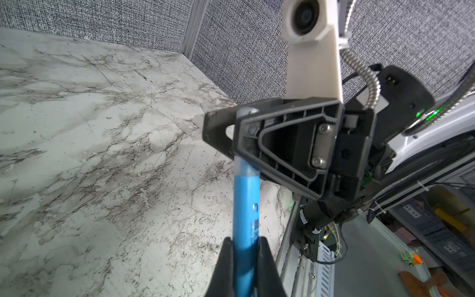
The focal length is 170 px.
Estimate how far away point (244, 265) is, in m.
0.08
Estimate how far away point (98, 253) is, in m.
0.20
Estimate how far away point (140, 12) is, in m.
0.55
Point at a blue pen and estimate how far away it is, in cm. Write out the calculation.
Position in the image: (246, 185)
Edge pixels: (232, 226), (258, 226)
Size in the image = 258 - 232 = 26 px
Actual size ~ 1.4 cm
Depth = focal length * actual size / size in the image = 170 * 1.4 / 26 = 9.2 cm
